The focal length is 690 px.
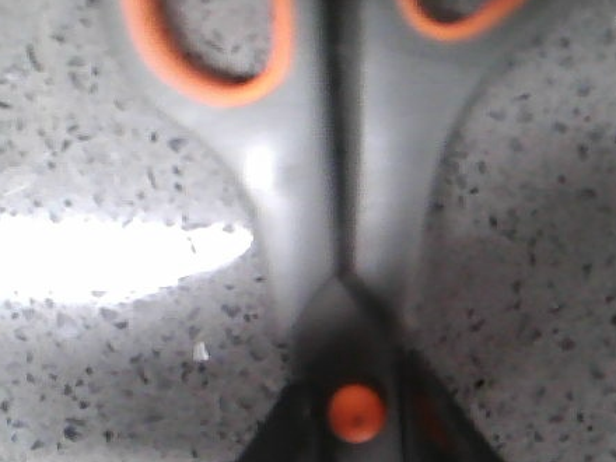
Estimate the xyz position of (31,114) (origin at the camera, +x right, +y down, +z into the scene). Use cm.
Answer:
(-4.3, -1.8, 11.1)

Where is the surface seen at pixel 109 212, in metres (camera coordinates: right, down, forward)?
(-0.032, -0.003, 0.115)

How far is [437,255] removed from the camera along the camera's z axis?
0.378ft

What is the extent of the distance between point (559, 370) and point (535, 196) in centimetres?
3.2

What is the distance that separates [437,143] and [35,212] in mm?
65

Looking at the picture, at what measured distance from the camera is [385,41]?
0.100 metres

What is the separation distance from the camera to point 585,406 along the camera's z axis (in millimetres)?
121

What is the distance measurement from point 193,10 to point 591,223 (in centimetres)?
7.3

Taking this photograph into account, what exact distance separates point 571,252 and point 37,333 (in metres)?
0.091

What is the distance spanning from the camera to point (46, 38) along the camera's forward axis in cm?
10.9

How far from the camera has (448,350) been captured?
0.119 m

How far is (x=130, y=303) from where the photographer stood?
11.8cm

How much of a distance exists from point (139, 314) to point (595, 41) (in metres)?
0.086

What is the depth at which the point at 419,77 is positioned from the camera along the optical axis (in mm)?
102

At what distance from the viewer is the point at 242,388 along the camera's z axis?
121 millimetres

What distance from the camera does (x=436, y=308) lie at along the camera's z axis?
0.384ft

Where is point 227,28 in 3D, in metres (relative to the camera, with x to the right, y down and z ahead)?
(-0.012, -0.031, 0.107)

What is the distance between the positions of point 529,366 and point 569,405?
0.035 feet
